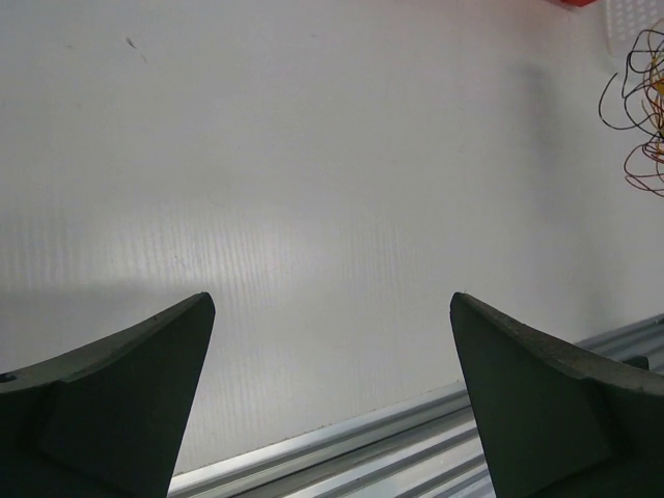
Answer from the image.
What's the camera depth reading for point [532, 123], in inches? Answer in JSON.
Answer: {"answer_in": 17.5}
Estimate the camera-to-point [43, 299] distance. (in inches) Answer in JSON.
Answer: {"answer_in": 8.9}
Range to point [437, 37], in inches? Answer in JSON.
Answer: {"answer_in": 14.6}
